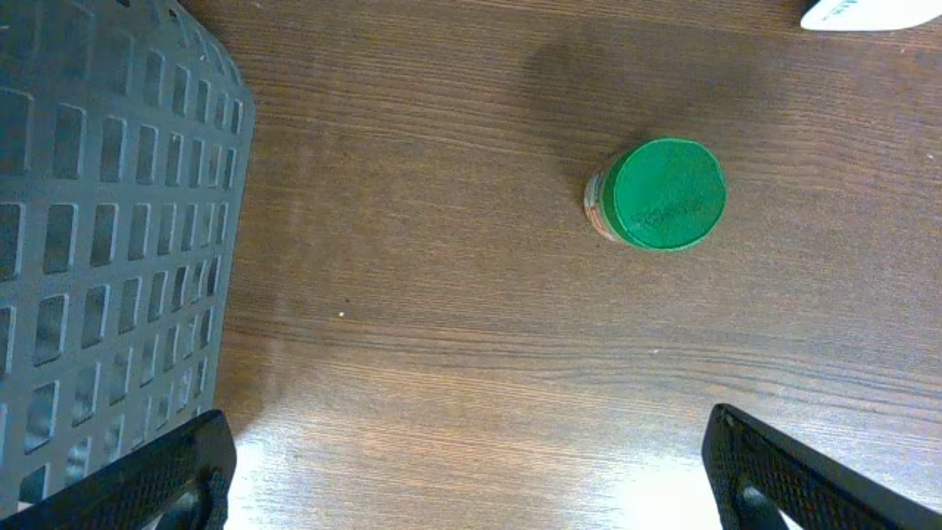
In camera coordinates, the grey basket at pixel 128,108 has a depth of 209 mm.
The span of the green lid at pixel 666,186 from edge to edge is 70 mm.
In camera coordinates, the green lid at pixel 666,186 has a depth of 277 mm.
